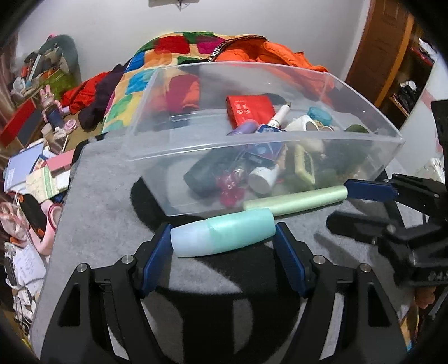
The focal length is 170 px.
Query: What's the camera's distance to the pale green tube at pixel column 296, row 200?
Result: about 0.126 m
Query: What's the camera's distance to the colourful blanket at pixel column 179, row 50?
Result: about 0.529 m
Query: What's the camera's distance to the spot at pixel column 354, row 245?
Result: about 0.114 m
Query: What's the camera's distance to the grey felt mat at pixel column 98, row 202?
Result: about 0.132 m
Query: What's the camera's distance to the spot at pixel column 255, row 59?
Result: about 0.389 m
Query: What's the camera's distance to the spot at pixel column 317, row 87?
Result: about 0.213 m
